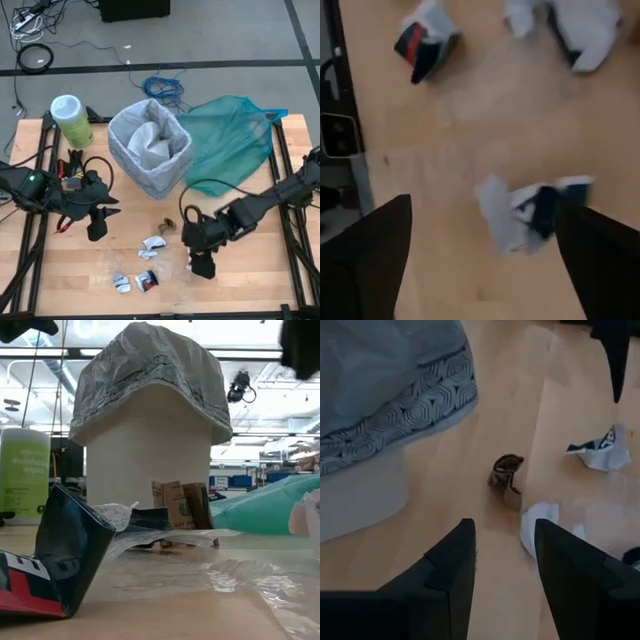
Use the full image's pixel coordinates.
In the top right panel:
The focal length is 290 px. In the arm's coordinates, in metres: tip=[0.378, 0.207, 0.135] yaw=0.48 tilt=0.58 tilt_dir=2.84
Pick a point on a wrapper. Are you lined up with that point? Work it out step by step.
Wrapper: at (530, 212)
Going straight down, the gripper lands at: (537, 190)
Gap right in the image ≈ 0.002 m
Gap up in the image ≈ -0.012 m
Image right, in the arm's axes = (cos(yaw), sin(yaw)) = (cos(0.48), sin(0.48)) = (0.887, 0.462)
Image up, in the arm's axes = (-sin(yaw), cos(yaw)) = (-0.462, 0.887)
Move = gap right × image right + gap up × image up = 0.002 × (0.887, 0.462) + (-0.012) × (-0.462, 0.887) = (0.007, -0.010) m
Target = tip + move = (0.378, 0.207) + (0.007, -0.010) = (0.385, 0.197) m
Distance to move = √(0.007² + (-0.010)²) = 0.012 m
Lined up (within 0.02 m)? 0.012 < 0.02, so yes
